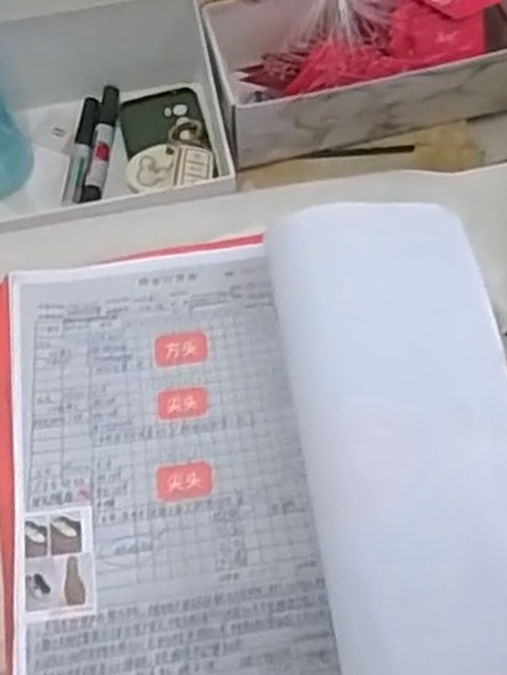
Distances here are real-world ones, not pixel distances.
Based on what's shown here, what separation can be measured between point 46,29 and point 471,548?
0.584 meters

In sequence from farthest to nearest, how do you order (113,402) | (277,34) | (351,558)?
(277,34) > (113,402) > (351,558)

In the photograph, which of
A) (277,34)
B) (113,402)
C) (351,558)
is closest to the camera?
(351,558)

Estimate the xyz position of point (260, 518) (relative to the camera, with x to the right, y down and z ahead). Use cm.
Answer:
(0.4, 11.2, 54.2)

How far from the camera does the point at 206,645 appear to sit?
52.3 cm

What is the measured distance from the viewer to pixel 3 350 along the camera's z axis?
577mm

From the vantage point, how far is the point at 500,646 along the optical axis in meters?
0.495

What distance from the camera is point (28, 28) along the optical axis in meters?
0.767

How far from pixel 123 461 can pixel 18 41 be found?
1.434 feet

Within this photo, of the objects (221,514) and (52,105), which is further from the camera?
(52,105)

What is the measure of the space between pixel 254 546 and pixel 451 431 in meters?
0.140

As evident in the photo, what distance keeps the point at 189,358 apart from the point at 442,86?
0.348 metres

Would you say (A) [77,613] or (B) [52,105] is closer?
(A) [77,613]

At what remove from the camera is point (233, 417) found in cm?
56.2

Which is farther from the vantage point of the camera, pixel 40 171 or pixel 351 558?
pixel 40 171

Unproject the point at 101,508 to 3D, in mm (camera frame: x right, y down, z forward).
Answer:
(-96, 107, 547)

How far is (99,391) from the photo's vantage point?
1.870 feet

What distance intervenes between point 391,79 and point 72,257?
1.016 ft

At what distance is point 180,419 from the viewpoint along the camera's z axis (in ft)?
1.848

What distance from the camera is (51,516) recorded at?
21.45 inches

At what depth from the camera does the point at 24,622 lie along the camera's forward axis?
0.525 meters

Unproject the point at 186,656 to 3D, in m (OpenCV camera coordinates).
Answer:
(-0.040, 0.188, 0.522)

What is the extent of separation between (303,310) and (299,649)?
0.661 ft
